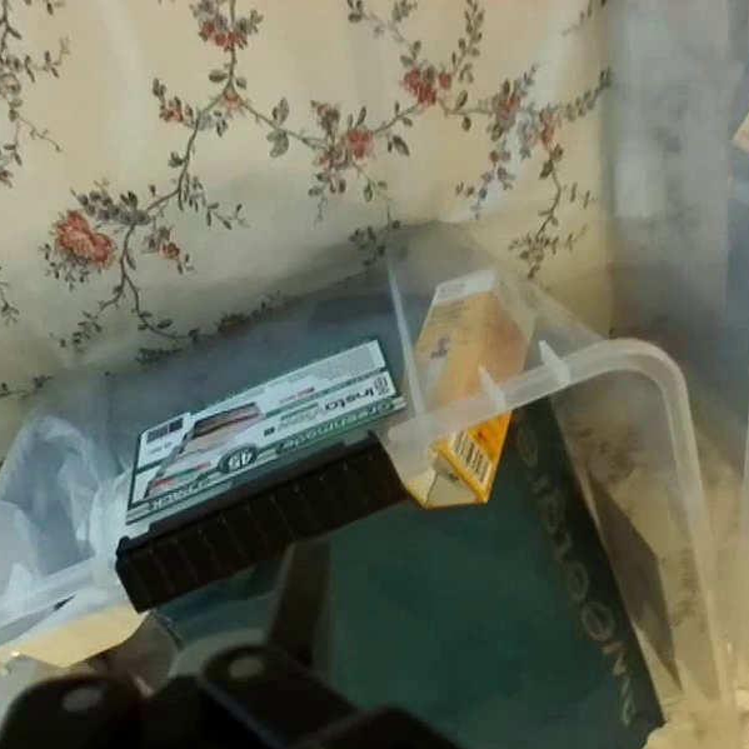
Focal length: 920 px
Query: If this photo were printed on thin paper and viewed from the front, which side would the black latch be on, right or left? Return JSON.
Result: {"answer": "left"}
Query: Would a small pan to the left move the black latch closer to the edge of the picture? Return JSON.
Result: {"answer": "no"}
